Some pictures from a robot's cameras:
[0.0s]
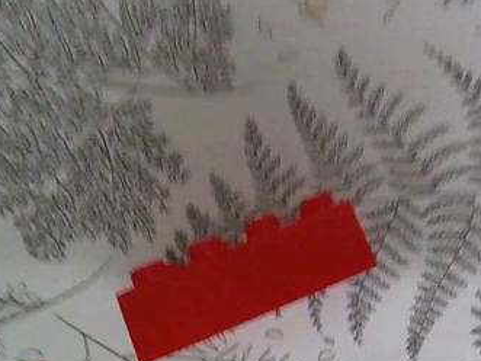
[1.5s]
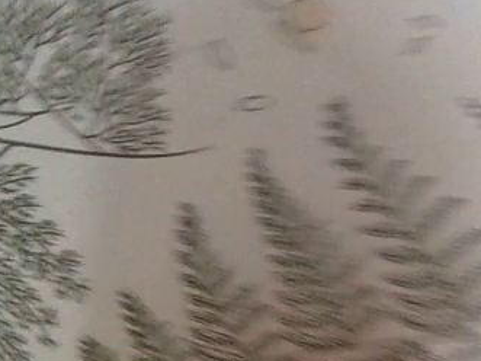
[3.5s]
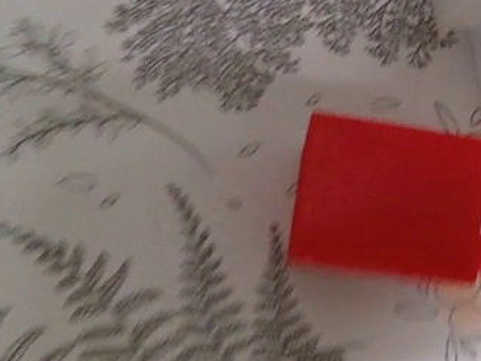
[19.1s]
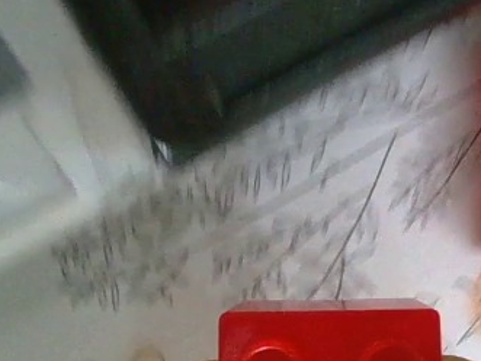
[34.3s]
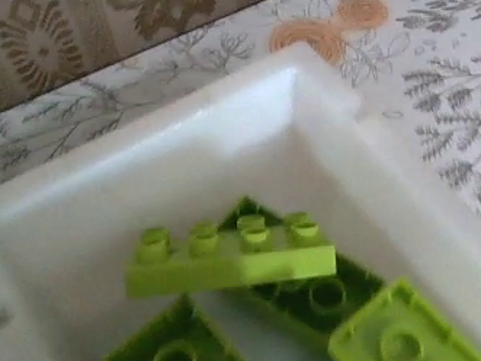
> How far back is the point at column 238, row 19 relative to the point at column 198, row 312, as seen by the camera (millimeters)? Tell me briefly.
137 mm farther.
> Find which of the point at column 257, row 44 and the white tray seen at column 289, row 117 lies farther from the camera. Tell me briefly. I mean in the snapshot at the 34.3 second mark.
Farther: the point at column 257, row 44
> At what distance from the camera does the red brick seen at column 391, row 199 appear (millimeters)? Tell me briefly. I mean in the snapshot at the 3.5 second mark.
Around 113 mm.
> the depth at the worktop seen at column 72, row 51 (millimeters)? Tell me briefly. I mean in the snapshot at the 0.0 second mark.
Its depth is about 194 mm.
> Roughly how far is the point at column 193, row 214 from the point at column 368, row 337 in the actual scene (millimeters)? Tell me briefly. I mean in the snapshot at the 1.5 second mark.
I get 44 mm.
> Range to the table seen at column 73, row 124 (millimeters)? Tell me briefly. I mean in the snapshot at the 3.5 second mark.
Somewhere near 153 mm.
